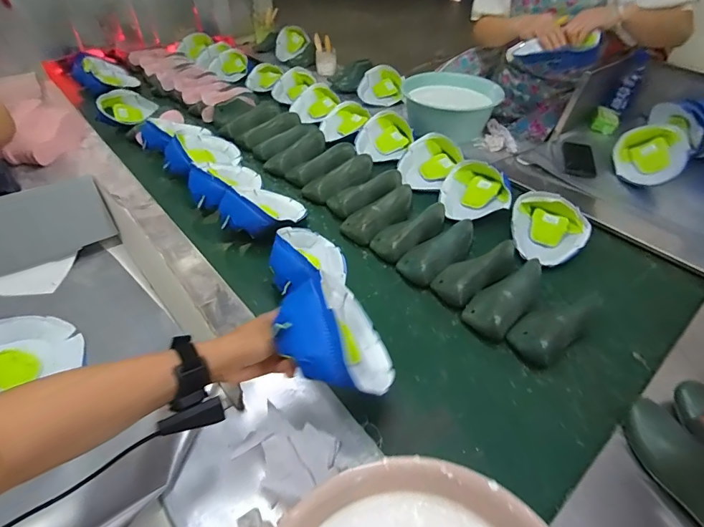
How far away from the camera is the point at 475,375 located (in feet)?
2.214

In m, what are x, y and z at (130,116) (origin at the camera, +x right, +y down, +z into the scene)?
(-0.723, -0.480, 1.303)

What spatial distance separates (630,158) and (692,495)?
0.916 m

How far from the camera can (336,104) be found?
4.570 ft

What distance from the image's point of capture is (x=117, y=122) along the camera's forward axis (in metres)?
1.254

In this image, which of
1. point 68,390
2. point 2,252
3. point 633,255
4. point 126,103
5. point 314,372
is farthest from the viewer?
point 126,103

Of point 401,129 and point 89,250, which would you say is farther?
point 401,129

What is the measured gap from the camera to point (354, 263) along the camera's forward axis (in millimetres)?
880

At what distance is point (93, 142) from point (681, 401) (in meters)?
1.497

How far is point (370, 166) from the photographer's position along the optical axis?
1.078 meters

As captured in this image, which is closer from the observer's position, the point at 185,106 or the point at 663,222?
the point at 663,222

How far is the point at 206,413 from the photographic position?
1.484ft

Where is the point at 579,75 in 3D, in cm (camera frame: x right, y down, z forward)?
(68.8, -56.8, 120.8)

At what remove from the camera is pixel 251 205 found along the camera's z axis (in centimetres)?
84.6

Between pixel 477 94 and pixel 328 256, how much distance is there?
837mm

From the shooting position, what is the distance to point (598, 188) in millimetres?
1088

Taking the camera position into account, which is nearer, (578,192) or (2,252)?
(2,252)

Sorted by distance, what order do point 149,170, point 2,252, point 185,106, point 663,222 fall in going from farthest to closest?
1. point 185,106
2. point 149,170
3. point 663,222
4. point 2,252

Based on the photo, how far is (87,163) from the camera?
111.0cm

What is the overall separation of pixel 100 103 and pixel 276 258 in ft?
3.145

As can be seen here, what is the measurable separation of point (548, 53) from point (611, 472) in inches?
36.22

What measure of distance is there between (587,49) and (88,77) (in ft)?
5.405

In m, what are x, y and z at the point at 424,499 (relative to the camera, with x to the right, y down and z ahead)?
(0.076, 0.246, 0.416)
